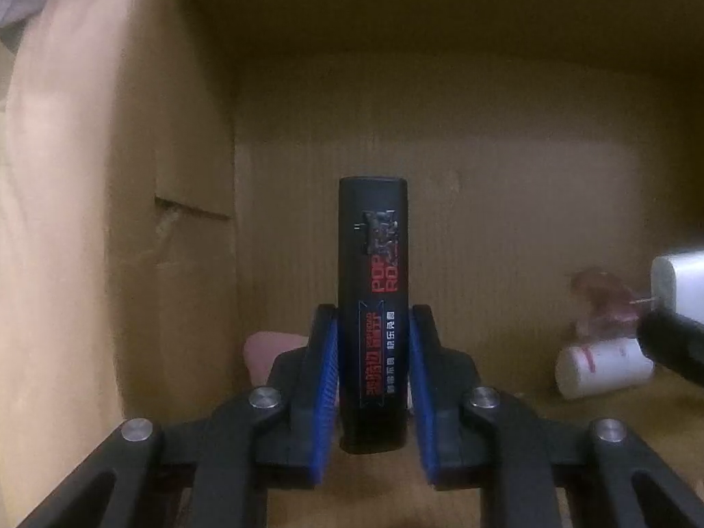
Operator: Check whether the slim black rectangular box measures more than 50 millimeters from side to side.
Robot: nope
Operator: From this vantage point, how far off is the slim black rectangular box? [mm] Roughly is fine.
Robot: 104 millimeters or so.
